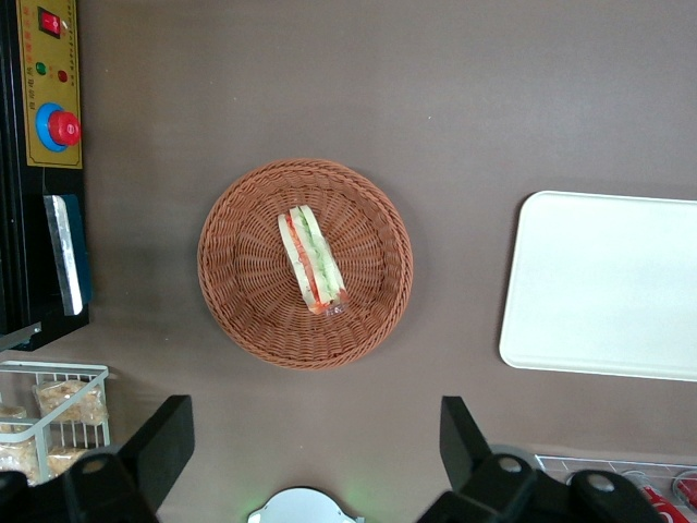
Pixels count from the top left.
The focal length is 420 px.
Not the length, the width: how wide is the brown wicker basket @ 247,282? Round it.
Something like 11 inches.
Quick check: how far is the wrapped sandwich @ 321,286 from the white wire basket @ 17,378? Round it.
Best guess: 22 inches.
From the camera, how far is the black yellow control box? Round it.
Estimated at 21 inches.
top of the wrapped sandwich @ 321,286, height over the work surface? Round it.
Its top is 5 inches up.
